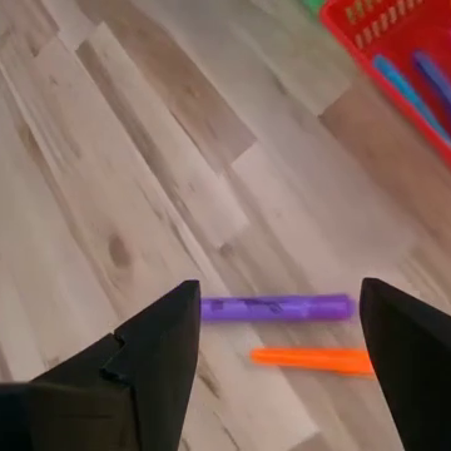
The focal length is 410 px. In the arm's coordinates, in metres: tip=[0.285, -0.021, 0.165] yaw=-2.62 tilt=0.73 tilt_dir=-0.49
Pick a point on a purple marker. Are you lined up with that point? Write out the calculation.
Purple marker: at (278, 307)
Going straight down, the gripper lands at: (379, 314)
Offset right in the image ≈ -0.064 m
Offset up in the image ≈ 0.005 m
Image right, in the arm's axes = (cos(yaw), sin(yaw)) = (cos(-2.62), sin(-2.62)) = (-0.867, -0.498)
Image up, in the arm's axes = (-sin(yaw), cos(yaw)) = (0.498, -0.867)
Move = offset right · image right + offset up · image up = -0.064 · (-0.867, -0.498) + 0.005 · (0.498, -0.867) = (0.058, 0.028) m
Goal = tip + move = (0.285, -0.021) + (0.058, 0.028) = (0.343, 0.007) m
Length of the move = √(0.058² + 0.028²) = 0.064 m
Lined up (within 0.02 m)? 0.064 ≥ 0.02, so no
